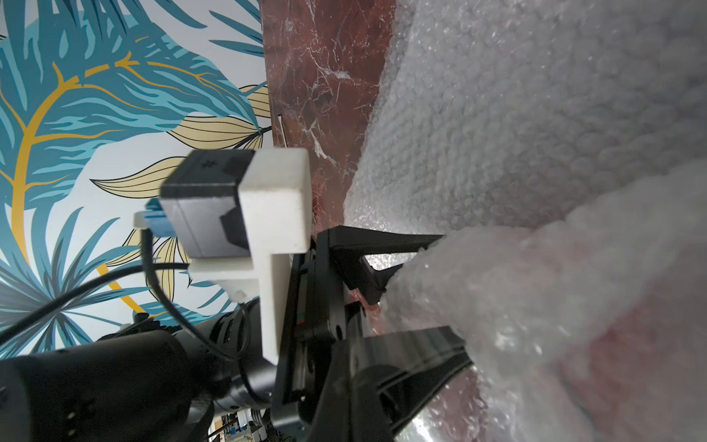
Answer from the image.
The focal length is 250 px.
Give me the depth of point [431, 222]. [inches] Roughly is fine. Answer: 8 in
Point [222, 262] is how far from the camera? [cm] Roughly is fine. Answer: 9 cm
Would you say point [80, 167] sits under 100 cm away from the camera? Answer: yep
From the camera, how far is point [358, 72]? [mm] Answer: 268 mm
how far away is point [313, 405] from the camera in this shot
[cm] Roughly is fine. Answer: 11 cm
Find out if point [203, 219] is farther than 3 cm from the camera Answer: yep
